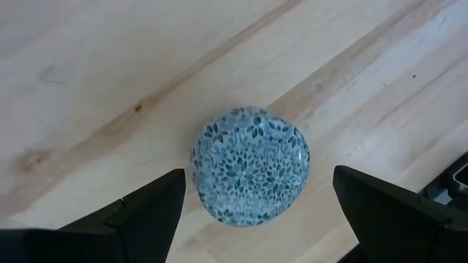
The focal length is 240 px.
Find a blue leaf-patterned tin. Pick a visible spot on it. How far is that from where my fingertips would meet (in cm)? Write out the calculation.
Where the fingertips would meet: at (257, 175), depth ≈ 11.0 cm
Blue leaf-patterned tin: at (250, 164), depth ≈ 11.7 cm
Ahead = object depth − fingertip depth = 11.7 − 11.0 = 0.7 cm
Right of the fingertips ≈ -0.3 cm
Down from the fingertips ≈ -0.4 cm
Total distance = √(ahead² + right² + down²) = √(0.7² + (-0.3)² + (-0.4)²) = 0.9 cm
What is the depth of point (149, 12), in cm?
11.2
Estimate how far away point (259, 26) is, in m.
0.13
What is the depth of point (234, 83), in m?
0.14
